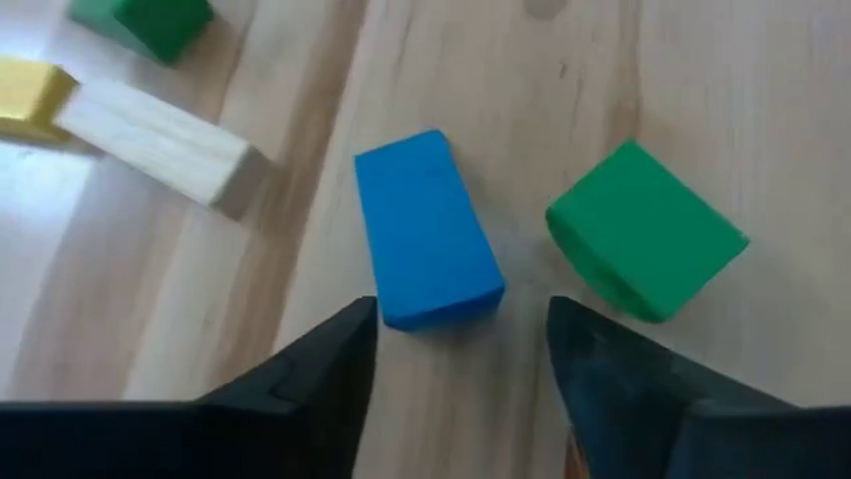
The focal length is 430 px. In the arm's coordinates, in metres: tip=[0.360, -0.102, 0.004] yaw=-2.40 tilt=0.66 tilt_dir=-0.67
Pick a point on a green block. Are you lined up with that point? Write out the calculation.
Green block: pixel (644, 246)
Going straight down, the gripper lands at: (468, 318)
Gap right in the picture: about 0.044 m
Gap up in the picture: about 0.017 m
Picture right, in the arm's axes = (cos(yaw), sin(yaw)) = (cos(-2.40), sin(-2.40)) = (-0.737, -0.675)
Picture up, in the arm's axes = (-sin(yaw), cos(yaw)) = (0.675, -0.737)
Move = gap right * picture right + gap up * picture up = 0.044 * (-0.737, -0.675) + 0.017 * (0.675, -0.737) = (-0.021, -0.042) m
Goal = tip + move = (0.360, -0.102) + (-0.021, -0.042) = (0.339, -0.144) m
Distance to move = sqrt((-0.021)^2 + (-0.042)^2) = 0.047 m
Lined up (within 0.02 m)? 0.047 >= 0.02, so no
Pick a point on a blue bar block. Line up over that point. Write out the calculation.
Blue bar block: pixel (426, 246)
Going straight down, the gripper lands at: (468, 318)
Gap right in the picture: about -0.011 m
Gap up in the picture: about 0.018 m
Picture right, in the arm's axes = (cos(yaw), sin(yaw)) = (cos(-2.40), sin(-2.40)) = (-0.737, -0.675)
Picture up, in the arm's axes = (-sin(yaw), cos(yaw)) = (0.675, -0.737)
Move = gap right * picture right + gap up * picture up = -0.011 * (-0.737, -0.675) + 0.018 * (0.675, -0.737) = (0.020, -0.006) m
Goal = tip + move = (0.360, -0.102) + (0.020, -0.006) = (0.380, -0.108) m
Distance to move = sqrt(0.020^2 + (-0.006)^2) = 0.021 m
Lined up already (within 0.02 m)? 0.021 >= 0.02, so no
